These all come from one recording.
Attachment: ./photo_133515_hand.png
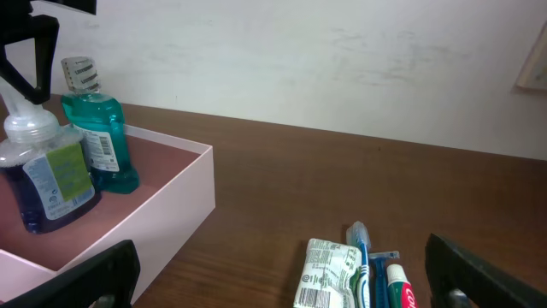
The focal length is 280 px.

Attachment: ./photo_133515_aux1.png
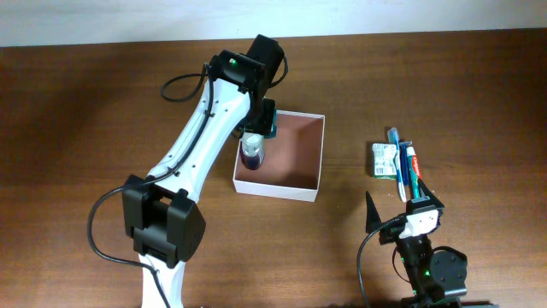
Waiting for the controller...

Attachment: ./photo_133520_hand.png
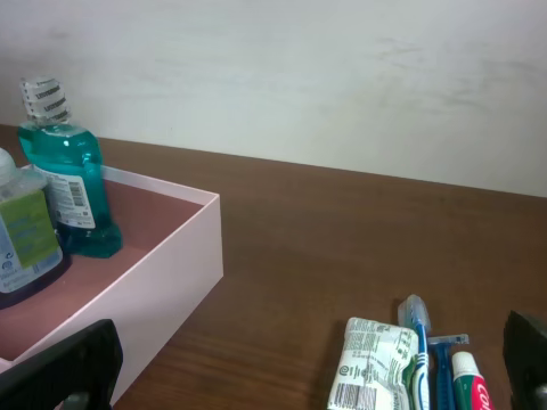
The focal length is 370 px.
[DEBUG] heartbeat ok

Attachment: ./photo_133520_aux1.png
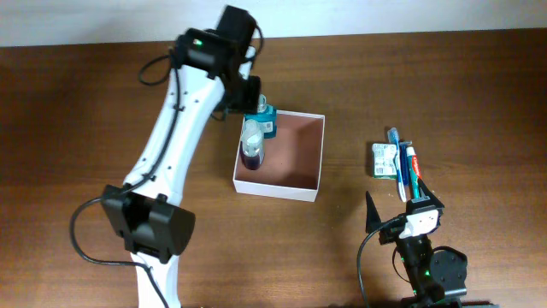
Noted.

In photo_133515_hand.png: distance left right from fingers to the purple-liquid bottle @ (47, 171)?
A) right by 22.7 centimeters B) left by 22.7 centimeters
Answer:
B
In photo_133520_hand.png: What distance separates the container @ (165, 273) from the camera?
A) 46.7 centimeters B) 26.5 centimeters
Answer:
B
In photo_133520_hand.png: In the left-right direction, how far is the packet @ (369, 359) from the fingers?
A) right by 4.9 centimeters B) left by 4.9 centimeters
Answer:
A
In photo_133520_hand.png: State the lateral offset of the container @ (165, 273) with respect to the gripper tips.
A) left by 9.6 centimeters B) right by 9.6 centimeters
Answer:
A
